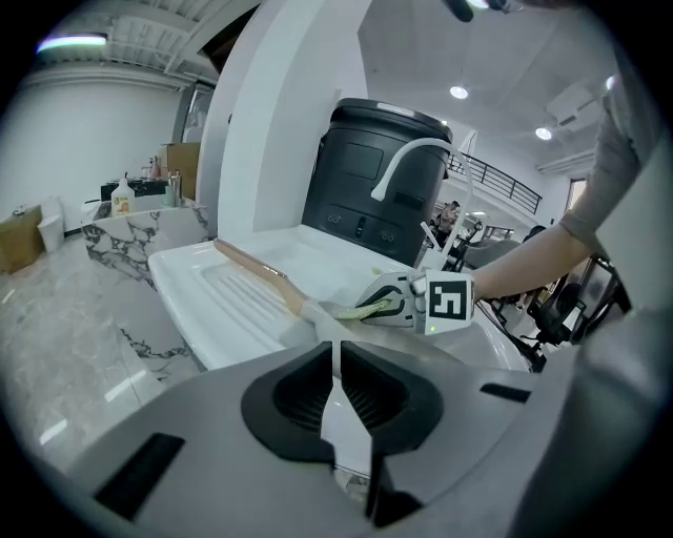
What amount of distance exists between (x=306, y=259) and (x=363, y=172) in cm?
40.0

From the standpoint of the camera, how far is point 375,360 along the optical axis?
7.7cm

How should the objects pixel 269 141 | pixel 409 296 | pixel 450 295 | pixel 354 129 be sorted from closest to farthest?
1. pixel 450 295
2. pixel 409 296
3. pixel 269 141
4. pixel 354 129

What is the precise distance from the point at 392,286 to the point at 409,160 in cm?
52.1

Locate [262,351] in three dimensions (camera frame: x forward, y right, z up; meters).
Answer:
(0.156, -0.082, -0.096)

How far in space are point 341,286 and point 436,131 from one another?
0.646 metres

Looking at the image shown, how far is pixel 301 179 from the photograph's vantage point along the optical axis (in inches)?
19.99

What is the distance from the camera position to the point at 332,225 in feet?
2.167

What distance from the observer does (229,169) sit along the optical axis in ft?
1.346

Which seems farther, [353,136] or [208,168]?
[208,168]

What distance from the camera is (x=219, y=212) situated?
49.2 cm

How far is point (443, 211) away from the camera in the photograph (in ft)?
12.519

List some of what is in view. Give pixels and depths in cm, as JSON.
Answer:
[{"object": "curved white faucet", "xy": [383, 188], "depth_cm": 31.9}, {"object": "scrubber", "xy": [362, 309], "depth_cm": 28.2}, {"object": "handle", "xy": [260, 271], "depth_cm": 24.0}]

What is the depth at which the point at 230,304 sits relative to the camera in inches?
8.08

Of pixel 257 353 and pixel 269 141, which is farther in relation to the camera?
pixel 269 141

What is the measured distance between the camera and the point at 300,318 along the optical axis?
0.242 meters

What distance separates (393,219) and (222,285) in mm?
597

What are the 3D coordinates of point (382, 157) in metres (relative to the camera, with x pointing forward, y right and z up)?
(0.518, 0.177, 0.413)
